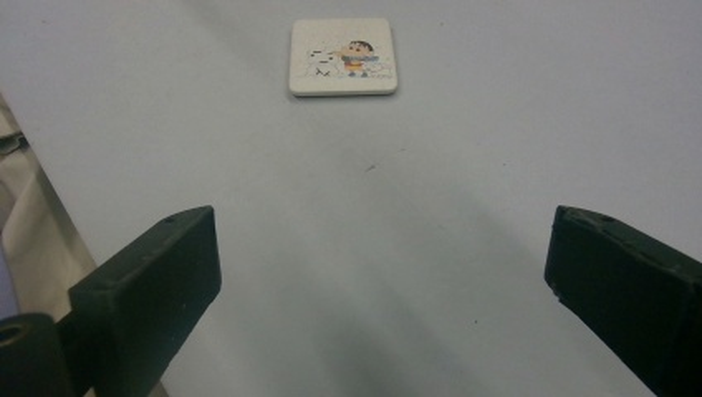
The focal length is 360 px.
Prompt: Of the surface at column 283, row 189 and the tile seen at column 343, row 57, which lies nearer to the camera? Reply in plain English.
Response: That would be the surface at column 283, row 189.

